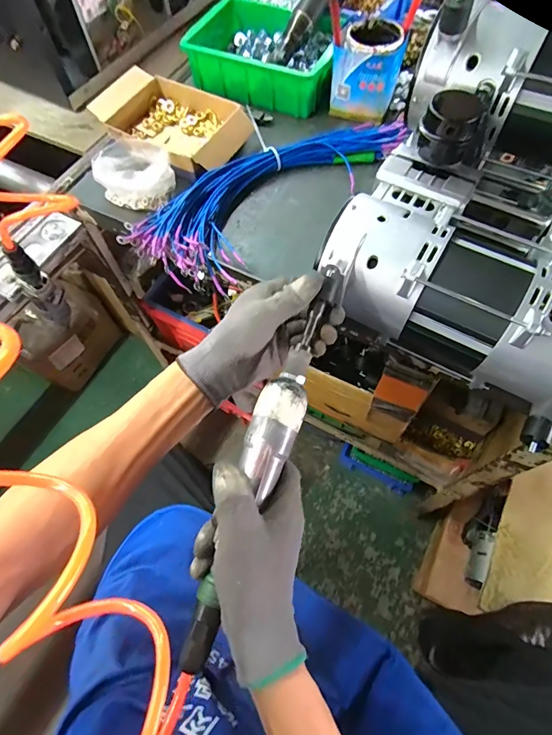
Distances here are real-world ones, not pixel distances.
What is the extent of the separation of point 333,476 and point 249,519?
2.998ft

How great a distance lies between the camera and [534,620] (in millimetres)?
634

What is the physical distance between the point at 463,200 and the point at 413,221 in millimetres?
78

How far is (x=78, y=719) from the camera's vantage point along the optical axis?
0.434m

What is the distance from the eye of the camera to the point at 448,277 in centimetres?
36.9

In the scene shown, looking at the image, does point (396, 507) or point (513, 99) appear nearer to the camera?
point (513, 99)

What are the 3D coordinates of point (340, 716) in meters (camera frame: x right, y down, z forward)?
(0.056, 0.302, 0.345)

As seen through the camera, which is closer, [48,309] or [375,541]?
[48,309]

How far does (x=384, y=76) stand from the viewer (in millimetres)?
604

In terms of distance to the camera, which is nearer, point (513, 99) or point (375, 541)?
point (513, 99)

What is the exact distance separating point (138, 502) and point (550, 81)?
735mm

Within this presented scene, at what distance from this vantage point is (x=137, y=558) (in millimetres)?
511

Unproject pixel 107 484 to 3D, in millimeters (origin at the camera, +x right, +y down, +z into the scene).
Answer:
(-149, 104, 352)

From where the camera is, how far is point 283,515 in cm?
30.6

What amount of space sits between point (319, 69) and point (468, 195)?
0.387 m

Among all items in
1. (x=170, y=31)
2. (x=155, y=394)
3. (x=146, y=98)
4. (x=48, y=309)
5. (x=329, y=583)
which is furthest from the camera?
(x=329, y=583)

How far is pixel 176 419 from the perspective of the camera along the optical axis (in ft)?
1.197

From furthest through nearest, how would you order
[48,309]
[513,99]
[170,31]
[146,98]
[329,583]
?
[329,583] → [170,31] → [146,98] → [48,309] → [513,99]

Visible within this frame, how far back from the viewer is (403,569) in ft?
3.425

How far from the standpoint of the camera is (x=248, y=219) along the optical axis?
0.579 metres

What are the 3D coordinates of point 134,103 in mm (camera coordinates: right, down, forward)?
(-233, -434, 654)

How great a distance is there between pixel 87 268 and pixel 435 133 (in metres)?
1.077

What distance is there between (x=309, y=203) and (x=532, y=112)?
0.286 metres
